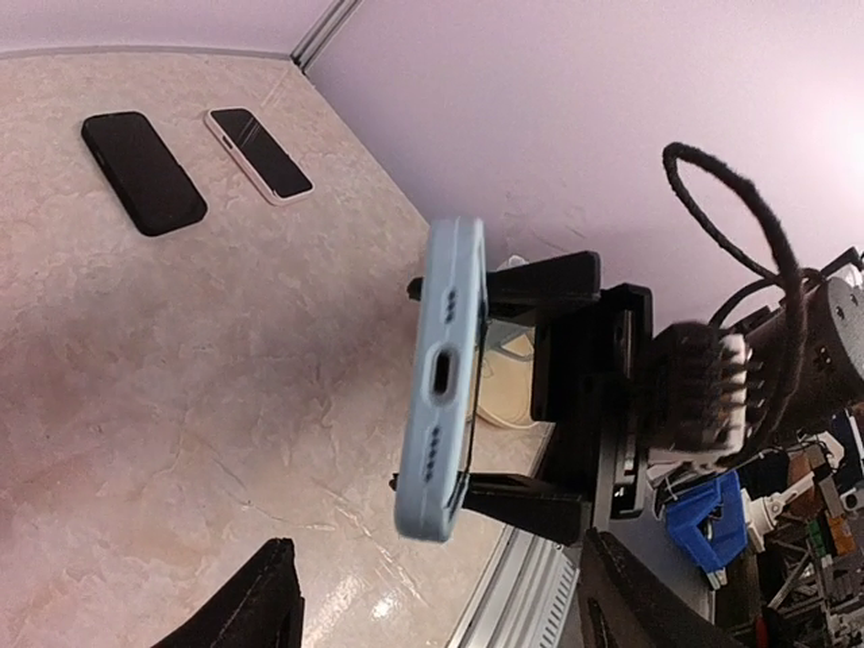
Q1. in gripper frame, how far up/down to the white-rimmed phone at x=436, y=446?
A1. Up: 1.0 inches

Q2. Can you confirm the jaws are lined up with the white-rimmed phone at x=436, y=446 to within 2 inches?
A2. Yes

